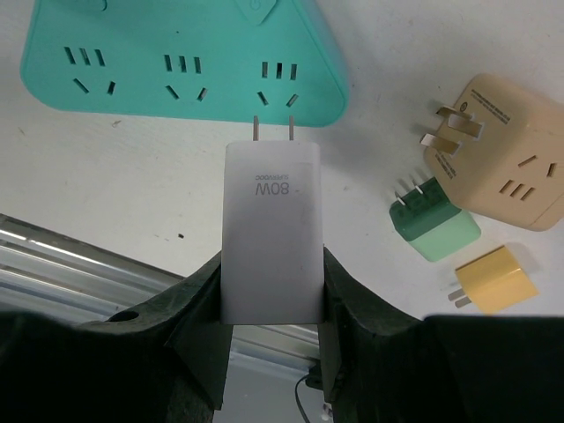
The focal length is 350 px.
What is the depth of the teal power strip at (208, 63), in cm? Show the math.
Actual span ≈ 14.2 cm
Edge pixels: (22, 63), (344, 63)
Span in the image = 344 - 22 = 322 px
Depth = focal length × actual span / span in the image = 350 × 14.2 / 322 = 15.4 cm
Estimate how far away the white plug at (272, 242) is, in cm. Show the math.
Actual span ≈ 5.4 cm
Edge pixels: (272, 142), (272, 323)
Span in the image = 323 - 142 = 181 px
Depth = focal length × actual span / span in the image = 350 × 5.4 / 181 = 10.4 cm
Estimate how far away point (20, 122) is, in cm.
20.1
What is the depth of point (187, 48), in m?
0.14
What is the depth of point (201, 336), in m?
0.09
